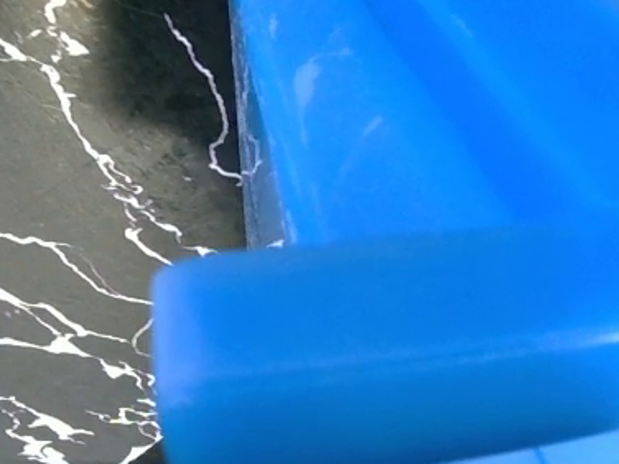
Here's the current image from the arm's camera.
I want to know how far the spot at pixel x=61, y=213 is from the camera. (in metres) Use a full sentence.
The estimated depth of the spot at pixel x=61, y=213 from the camera is 0.179 metres.
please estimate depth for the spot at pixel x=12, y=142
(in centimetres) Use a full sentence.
From the lens, the spot at pixel x=12, y=142 is about 16.5 centimetres away.
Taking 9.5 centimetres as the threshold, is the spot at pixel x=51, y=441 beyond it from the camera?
Yes.
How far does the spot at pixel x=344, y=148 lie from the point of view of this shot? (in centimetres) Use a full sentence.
The z-distance from the camera to the spot at pixel x=344, y=148 is 8.4 centimetres.
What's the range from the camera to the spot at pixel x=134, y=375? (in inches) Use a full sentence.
The spot at pixel x=134, y=375 lies at roughly 8.8 inches from the camera.
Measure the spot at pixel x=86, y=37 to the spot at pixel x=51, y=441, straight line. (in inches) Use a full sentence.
The vector from the spot at pixel x=86, y=37 to the spot at pixel x=51, y=441 has a length of 6.2 inches.
